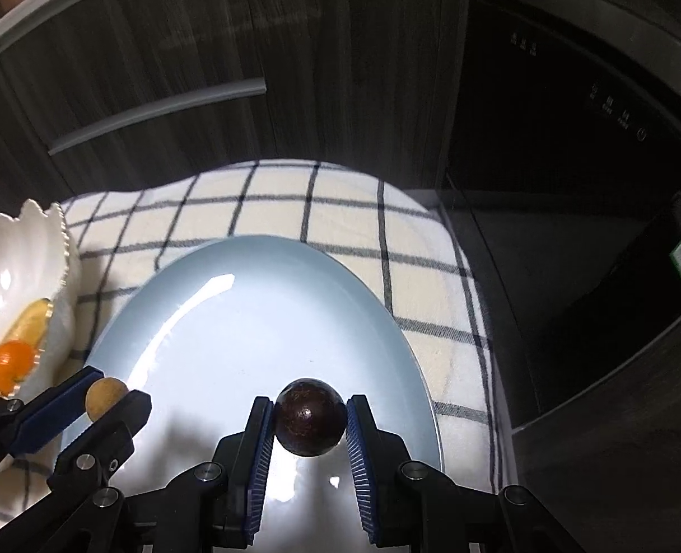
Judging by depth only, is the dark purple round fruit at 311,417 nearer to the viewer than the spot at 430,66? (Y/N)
Y
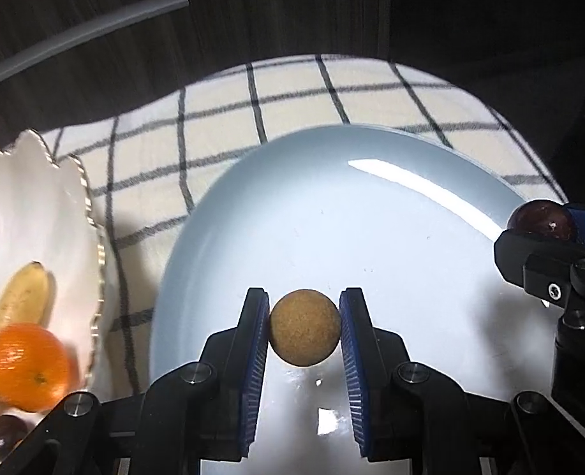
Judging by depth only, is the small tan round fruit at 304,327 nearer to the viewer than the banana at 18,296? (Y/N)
Y
